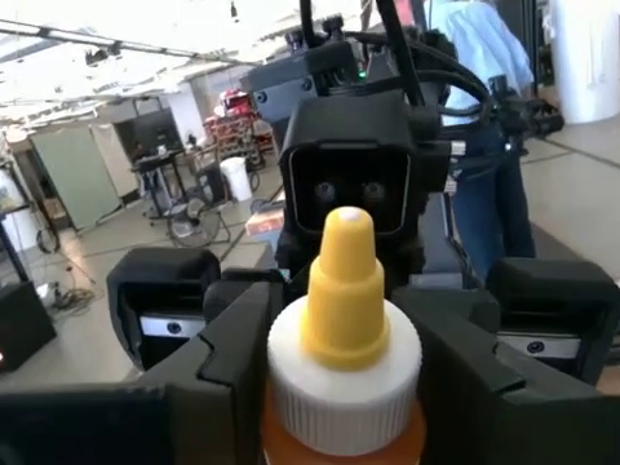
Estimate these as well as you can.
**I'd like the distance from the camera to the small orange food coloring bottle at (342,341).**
0.2 feet

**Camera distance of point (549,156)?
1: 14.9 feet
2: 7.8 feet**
1

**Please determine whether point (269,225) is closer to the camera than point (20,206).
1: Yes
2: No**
1

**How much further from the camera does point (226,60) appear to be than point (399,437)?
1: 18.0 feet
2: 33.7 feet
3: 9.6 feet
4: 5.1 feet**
1

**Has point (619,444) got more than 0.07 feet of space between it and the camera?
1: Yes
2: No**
1

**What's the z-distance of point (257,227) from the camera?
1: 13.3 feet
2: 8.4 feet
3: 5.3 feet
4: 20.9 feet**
3

